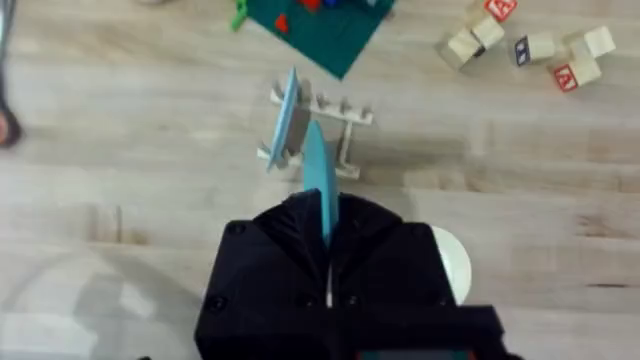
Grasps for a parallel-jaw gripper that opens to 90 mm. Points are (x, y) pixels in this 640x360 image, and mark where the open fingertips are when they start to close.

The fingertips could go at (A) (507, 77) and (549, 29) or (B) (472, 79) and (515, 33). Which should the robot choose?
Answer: A

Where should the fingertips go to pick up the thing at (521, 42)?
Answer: [[505, 45], [551, 61]]

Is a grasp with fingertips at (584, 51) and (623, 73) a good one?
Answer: No

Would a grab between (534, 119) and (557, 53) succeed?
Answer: No

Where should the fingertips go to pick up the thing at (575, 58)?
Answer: [[563, 95], [588, 30]]

